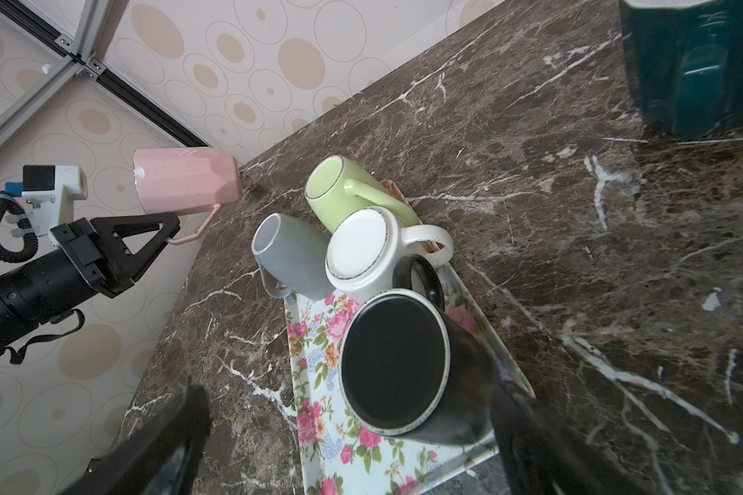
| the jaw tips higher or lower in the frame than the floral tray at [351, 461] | higher |
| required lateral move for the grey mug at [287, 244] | left |
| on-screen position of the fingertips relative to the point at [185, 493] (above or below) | above |
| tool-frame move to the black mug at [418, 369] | 3.8 cm right, 5.0 cm down, 5.2 cm forward |
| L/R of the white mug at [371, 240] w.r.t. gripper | right |
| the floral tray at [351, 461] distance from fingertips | 21.8 cm |
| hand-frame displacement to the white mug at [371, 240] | 1.9 cm right, 3.3 cm down, 16.3 cm forward |
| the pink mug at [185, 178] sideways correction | 19.9 cm left |
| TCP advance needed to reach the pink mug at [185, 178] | 28.3 cm |
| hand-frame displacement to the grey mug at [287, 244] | 7.0 cm left, 7.1 cm down, 22.6 cm forward |
